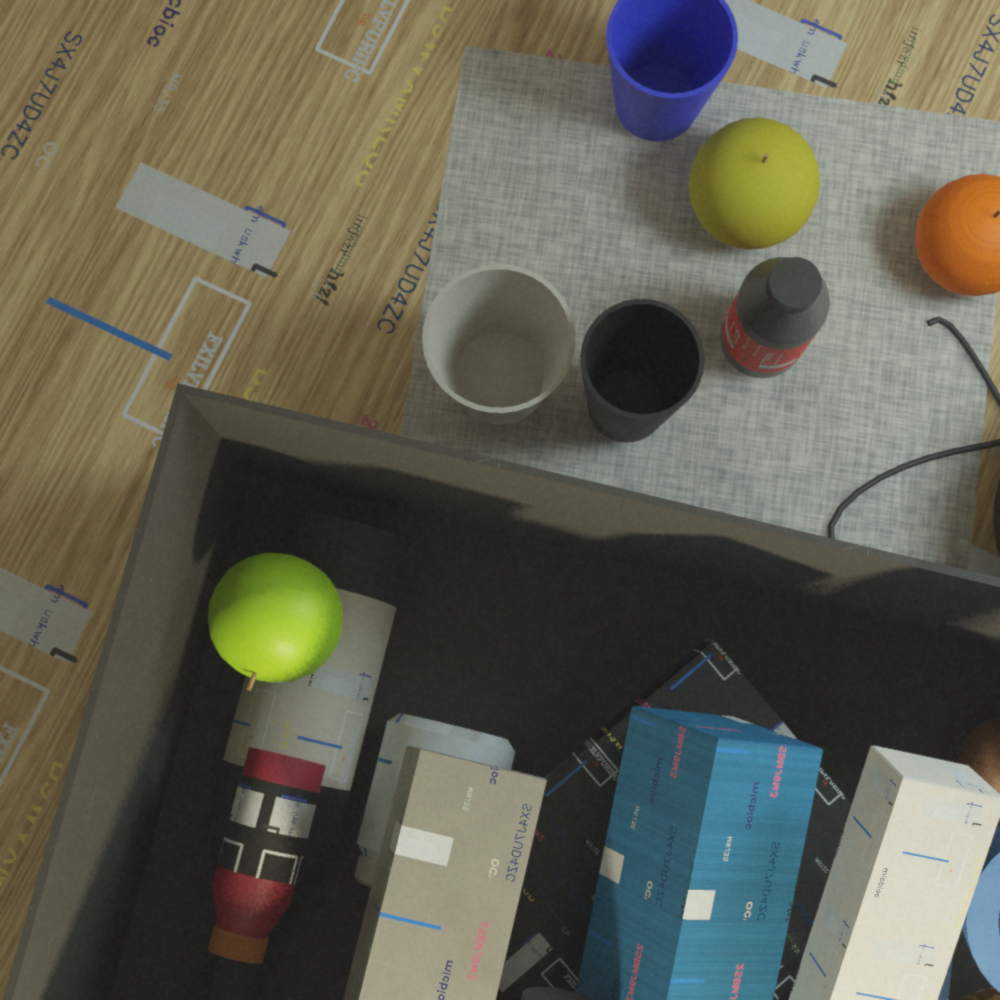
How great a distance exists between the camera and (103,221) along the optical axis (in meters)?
1.02

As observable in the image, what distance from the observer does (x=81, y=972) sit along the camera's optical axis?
2.776 ft

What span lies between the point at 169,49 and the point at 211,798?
48.9cm

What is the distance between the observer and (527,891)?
0.85 meters

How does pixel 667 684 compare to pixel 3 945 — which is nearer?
pixel 667 684

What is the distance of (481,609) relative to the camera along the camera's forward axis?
97.1 cm

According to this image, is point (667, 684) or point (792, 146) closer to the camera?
point (667, 684)

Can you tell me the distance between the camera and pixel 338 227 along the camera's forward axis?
1015 mm

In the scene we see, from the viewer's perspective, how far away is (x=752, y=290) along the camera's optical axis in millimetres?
912

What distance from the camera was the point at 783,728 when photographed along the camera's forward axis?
858 millimetres

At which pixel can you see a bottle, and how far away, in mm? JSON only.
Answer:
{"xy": [262, 851], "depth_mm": 830}

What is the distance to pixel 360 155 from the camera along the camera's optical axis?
102.4cm

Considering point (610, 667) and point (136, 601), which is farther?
point (610, 667)

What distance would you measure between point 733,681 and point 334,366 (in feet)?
1.08

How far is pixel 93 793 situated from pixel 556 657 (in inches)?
12.01

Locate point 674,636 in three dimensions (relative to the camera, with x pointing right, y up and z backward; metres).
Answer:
(0.108, -0.084, -0.968)

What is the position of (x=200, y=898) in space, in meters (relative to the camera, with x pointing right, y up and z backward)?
(-0.180, -0.240, -0.942)

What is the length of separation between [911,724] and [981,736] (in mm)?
51
